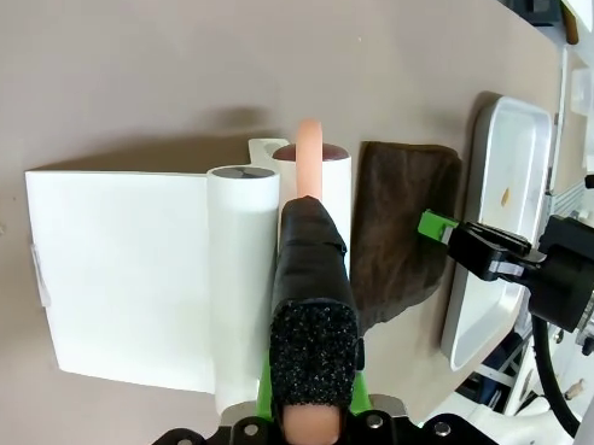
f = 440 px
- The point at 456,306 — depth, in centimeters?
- Maybe 51.5 centimeters.
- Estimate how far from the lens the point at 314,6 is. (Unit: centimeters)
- About 25.8 centimeters from the camera.
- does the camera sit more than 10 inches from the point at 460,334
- yes
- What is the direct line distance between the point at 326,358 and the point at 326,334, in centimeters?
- Close to 0.6 centimeters.
